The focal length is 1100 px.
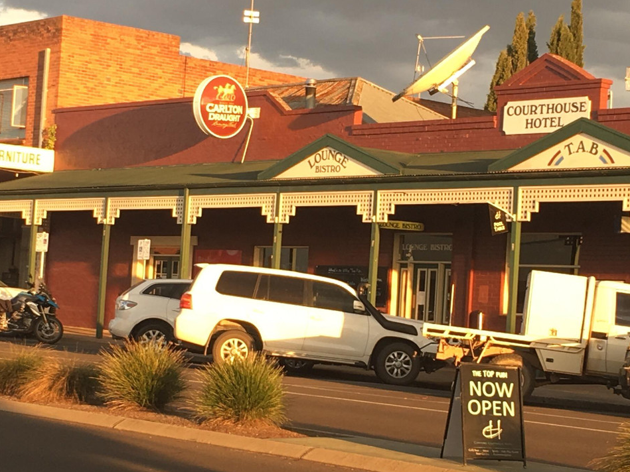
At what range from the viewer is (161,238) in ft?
103

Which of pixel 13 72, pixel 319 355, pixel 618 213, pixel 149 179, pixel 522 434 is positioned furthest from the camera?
pixel 13 72

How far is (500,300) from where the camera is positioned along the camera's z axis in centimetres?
2465

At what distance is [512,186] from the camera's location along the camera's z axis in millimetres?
21467

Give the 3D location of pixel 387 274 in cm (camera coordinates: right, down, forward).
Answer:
(175, 93, 2660)

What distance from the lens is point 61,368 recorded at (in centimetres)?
1326

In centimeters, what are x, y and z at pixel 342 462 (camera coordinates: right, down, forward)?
(25, 202, 977)

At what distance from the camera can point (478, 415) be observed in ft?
30.8

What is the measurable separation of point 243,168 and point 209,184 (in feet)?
7.13

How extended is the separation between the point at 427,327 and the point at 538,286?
1898 mm

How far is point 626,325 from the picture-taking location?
641 inches

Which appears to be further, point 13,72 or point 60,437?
point 13,72

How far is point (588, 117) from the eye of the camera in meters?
23.1

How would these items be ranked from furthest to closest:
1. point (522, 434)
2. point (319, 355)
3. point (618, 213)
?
point (618, 213) > point (319, 355) > point (522, 434)

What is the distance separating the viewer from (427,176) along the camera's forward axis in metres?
22.5

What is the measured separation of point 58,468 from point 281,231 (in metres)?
16.2

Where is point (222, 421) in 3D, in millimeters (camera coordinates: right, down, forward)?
(-948, 1913, 11255)

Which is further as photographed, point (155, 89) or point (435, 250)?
point (155, 89)

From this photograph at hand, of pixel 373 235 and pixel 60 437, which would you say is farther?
pixel 373 235

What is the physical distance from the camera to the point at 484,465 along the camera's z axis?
959cm

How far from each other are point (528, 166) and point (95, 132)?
54.2ft

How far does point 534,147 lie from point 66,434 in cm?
1256

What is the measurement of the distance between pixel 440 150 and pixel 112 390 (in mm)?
14814
